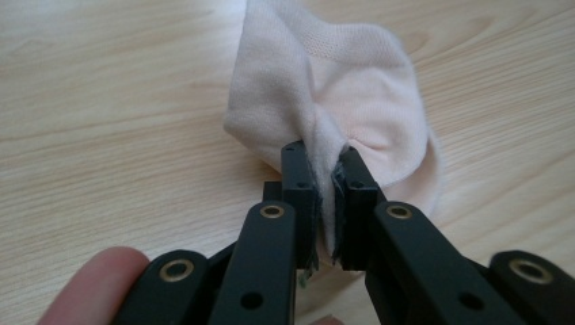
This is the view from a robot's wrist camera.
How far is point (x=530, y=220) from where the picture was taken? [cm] The depth is 12.2 centimetres.
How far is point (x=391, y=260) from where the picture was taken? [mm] 64 millimetres.
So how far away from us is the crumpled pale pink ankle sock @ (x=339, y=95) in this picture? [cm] Roughly 11.3 centimetres from the viewpoint.
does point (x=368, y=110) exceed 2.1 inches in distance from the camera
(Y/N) Y
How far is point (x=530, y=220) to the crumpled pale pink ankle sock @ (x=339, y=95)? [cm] Somewhere around 9.7 centimetres.
